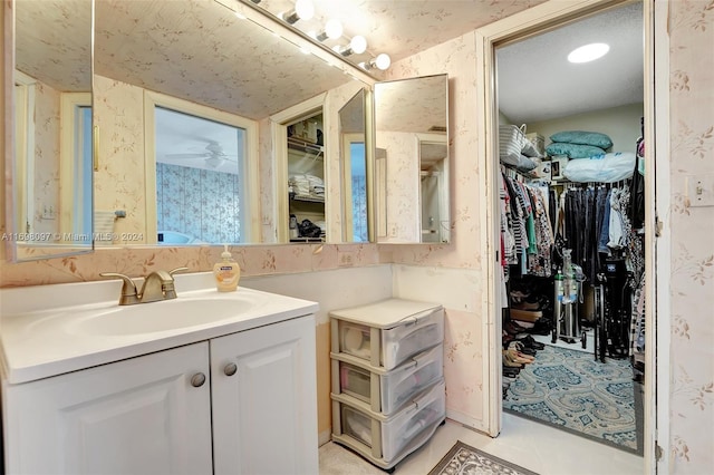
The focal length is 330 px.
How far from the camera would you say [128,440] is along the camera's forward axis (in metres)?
0.66

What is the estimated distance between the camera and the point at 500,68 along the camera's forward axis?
2473mm

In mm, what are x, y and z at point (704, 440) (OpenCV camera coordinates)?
(1265, 741, 1195)

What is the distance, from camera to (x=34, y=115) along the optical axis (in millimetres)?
777

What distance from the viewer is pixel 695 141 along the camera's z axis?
1.21 m

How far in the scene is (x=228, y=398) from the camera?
801 millimetres

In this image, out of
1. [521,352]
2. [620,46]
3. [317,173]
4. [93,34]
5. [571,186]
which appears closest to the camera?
[93,34]

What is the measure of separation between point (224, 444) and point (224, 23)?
1509mm

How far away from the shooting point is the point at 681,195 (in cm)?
123

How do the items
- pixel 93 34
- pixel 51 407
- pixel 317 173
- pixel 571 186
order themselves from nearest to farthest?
pixel 51 407, pixel 93 34, pixel 317 173, pixel 571 186

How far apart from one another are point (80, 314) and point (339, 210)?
1.22 meters

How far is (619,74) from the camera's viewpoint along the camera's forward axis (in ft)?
8.35

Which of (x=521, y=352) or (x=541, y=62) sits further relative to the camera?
(x=521, y=352)

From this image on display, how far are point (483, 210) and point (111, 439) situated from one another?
1.68 m

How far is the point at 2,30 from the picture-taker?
0.75 metres

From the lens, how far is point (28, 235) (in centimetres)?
78

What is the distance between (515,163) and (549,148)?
3.48ft

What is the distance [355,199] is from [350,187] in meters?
0.07

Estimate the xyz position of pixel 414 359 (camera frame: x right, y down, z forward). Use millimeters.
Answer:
(292, 620, 1666)

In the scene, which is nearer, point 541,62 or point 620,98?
point 541,62

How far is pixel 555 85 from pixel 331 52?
6.66ft

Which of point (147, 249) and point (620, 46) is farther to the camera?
point (620, 46)

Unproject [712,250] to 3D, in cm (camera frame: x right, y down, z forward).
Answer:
(127, 5, 118)
